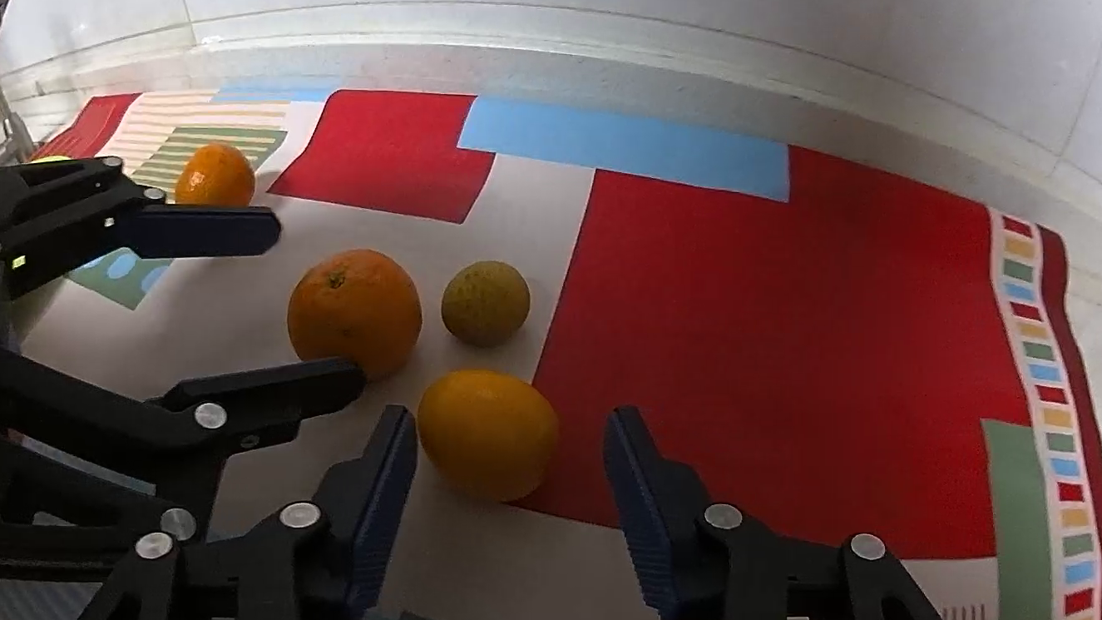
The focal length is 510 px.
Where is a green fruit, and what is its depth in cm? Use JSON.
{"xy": [484, 302], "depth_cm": 15.5}
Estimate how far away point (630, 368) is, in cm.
15.8
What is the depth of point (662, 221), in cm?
20.1
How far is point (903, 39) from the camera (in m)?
0.176
